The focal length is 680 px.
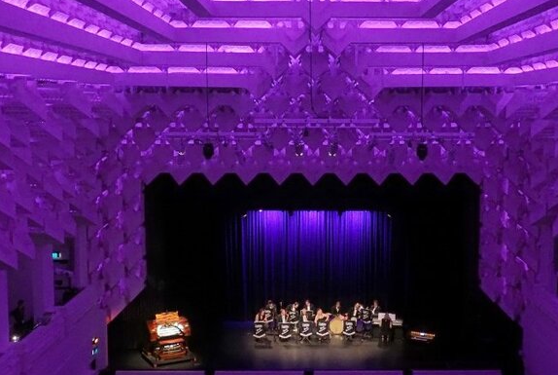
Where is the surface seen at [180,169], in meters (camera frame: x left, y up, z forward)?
(2.57, 0.46, 17.93)

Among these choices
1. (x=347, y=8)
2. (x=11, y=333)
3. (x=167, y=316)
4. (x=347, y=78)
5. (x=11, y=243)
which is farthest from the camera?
(x=167, y=316)

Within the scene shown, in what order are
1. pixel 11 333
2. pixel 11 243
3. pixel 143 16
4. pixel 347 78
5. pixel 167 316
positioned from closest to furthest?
1. pixel 143 16
2. pixel 11 243
3. pixel 347 78
4. pixel 11 333
5. pixel 167 316

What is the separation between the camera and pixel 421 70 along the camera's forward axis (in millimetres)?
12163

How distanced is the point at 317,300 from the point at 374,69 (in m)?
11.8

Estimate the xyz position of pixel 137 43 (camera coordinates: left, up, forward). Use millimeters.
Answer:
(2146, 2191, 10494)

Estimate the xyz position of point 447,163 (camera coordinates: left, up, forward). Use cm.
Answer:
(-437, 63, 1739)

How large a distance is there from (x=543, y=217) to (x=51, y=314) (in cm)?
1069

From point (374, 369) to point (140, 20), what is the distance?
501 inches

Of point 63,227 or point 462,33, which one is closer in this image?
point 462,33

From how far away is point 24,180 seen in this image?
11494 mm

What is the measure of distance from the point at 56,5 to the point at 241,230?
16.1 m

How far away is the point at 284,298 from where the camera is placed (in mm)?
22477

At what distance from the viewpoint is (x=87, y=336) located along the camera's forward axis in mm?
16600

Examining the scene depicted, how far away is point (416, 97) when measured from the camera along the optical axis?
1449 cm

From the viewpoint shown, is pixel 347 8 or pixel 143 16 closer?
pixel 143 16

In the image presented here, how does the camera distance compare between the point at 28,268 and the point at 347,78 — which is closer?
the point at 347,78

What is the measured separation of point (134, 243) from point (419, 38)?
11441 mm

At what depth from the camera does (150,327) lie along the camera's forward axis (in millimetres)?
18919

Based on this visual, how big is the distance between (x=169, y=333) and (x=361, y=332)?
18.0 feet

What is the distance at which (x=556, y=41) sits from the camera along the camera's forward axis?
6676 mm

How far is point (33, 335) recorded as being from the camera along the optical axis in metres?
13.3

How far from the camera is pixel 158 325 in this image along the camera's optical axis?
1883cm
